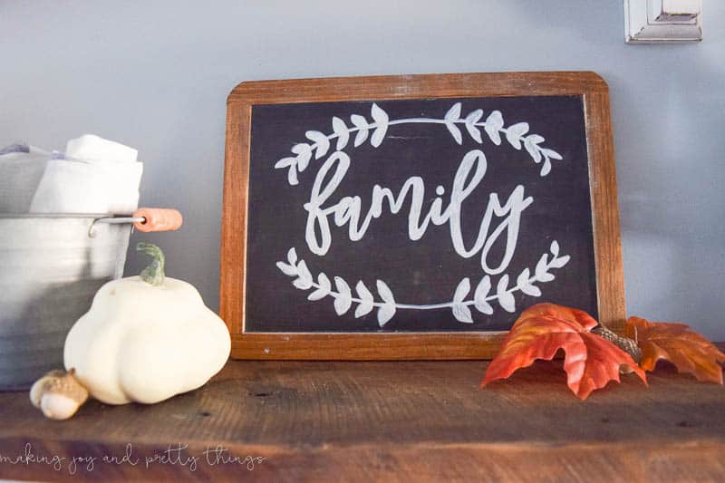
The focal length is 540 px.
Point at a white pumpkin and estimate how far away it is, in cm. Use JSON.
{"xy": [146, 338], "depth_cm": 35.9}
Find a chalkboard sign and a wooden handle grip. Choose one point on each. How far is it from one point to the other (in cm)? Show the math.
Chalkboard sign: at (414, 211), depth ≈ 50.1 cm
Wooden handle grip: at (158, 219), depth ≈ 43.4 cm
Gap across the image ≈ 21.1 cm
Depth gap = 50.1 - 43.4 = 6.7 cm
Distance = √(gap across the image² + depth gap²) = √(21.1² + 6.7²) = 22.1 cm
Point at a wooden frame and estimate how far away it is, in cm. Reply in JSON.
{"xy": [410, 91], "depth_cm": 51.4}
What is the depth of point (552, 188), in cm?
49.8
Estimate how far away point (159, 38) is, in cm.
56.9
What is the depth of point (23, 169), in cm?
39.4
